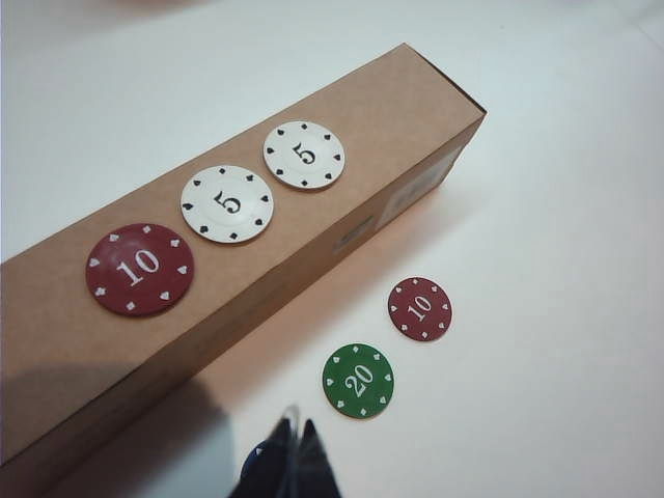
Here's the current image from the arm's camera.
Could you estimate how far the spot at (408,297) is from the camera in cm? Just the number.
27.7
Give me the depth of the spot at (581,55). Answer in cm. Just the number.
41.1
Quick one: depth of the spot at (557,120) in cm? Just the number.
36.9
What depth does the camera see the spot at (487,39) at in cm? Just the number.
39.3
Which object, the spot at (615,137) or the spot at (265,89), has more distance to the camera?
spot at (615,137)
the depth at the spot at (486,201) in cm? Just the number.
32.0
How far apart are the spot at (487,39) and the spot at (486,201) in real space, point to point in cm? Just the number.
16.1
